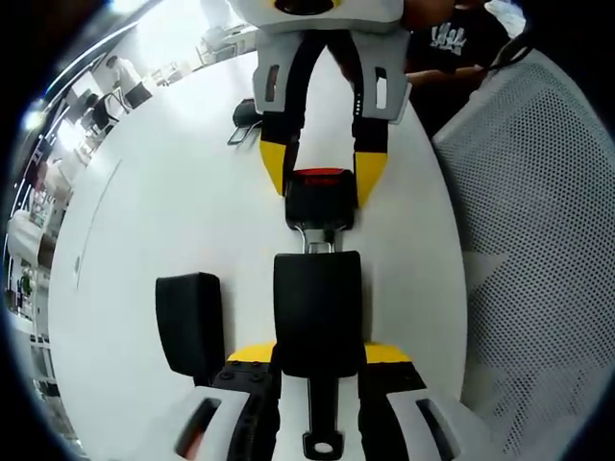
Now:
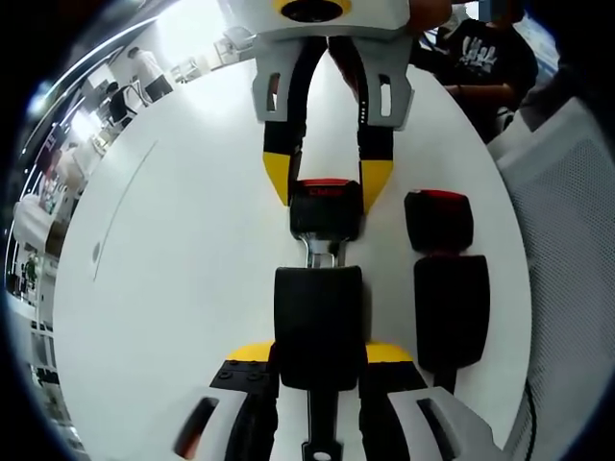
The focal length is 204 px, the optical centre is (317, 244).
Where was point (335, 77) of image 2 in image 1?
hidden
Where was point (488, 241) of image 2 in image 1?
[398, 239]
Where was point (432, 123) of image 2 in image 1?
hidden
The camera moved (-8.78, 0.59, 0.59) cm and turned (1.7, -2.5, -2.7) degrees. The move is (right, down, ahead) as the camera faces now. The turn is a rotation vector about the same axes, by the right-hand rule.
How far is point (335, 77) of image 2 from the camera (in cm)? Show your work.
Same point in image 1: hidden, so can't triangulate
Depth by eye ≈ 26.2 cm
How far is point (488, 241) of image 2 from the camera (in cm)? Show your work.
Same point in image 1: (398, 239)
Lens distortion: too large to triangulate
Depth by eye ≈ 13.6 cm
